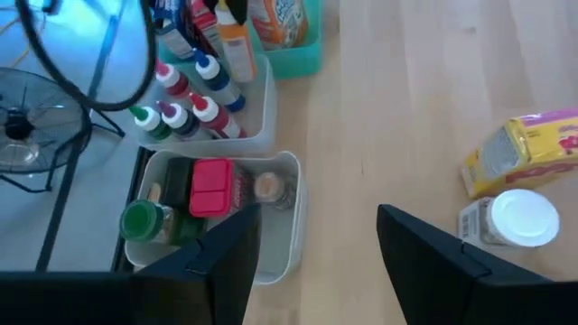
Should a centred tool travel towards or away from the left side of the frame to grab the seasoning jar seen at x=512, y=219?
A) towards B) away from
B
Which way should a virtual pan shift the view, right or left, so that the seasoning jar drifts toward the edge?
A) left B) right
A
